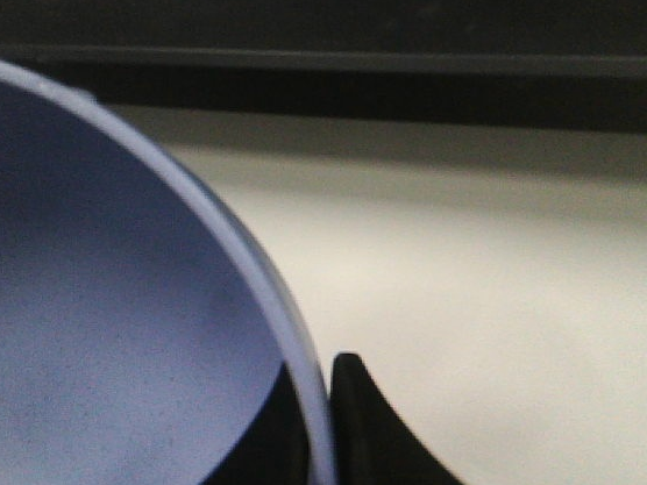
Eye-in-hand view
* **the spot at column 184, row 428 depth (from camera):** 5.7 inches.
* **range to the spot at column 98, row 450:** 5.9 inches.
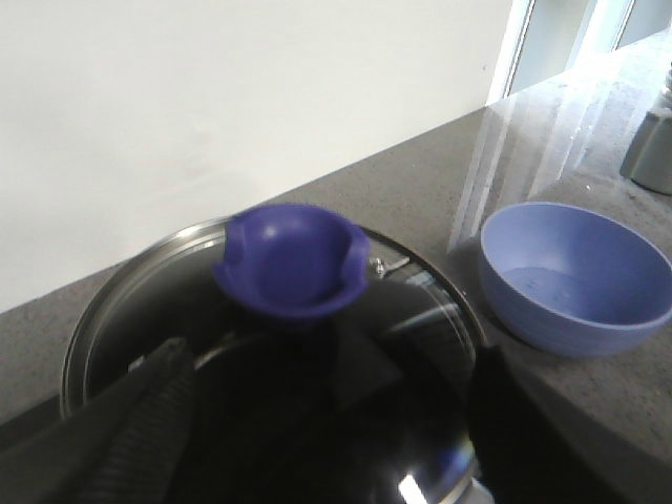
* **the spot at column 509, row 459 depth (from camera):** 3.7 inches.
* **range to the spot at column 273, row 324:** 7.3 inches.
